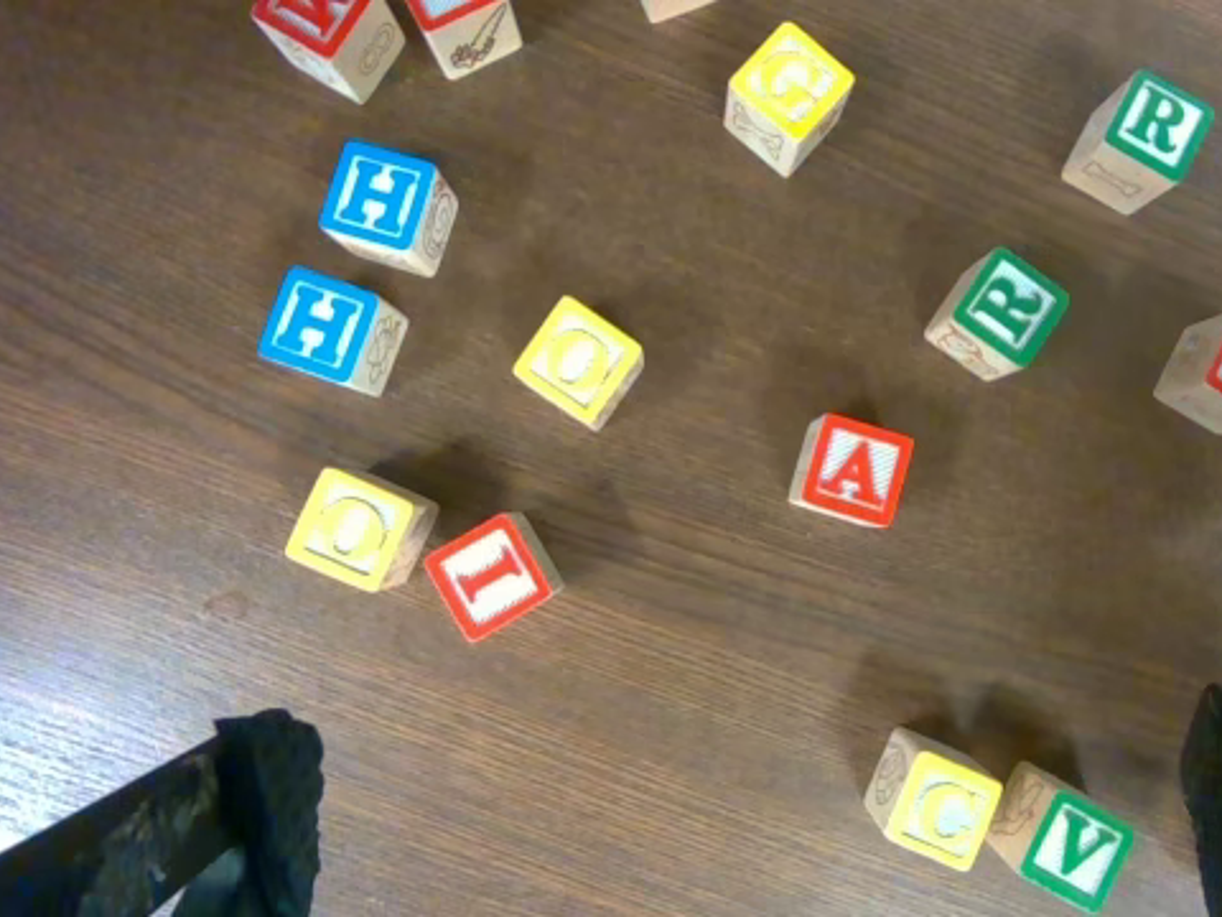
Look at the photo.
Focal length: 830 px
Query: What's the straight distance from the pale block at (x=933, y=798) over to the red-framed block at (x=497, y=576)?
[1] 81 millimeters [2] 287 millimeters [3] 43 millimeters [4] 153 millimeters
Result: [4]
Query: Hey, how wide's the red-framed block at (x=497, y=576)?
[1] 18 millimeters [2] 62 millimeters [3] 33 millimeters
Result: [3]
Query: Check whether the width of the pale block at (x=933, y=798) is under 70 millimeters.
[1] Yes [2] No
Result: [1]
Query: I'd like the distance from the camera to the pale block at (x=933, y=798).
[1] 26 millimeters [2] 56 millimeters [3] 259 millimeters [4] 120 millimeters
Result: [3]
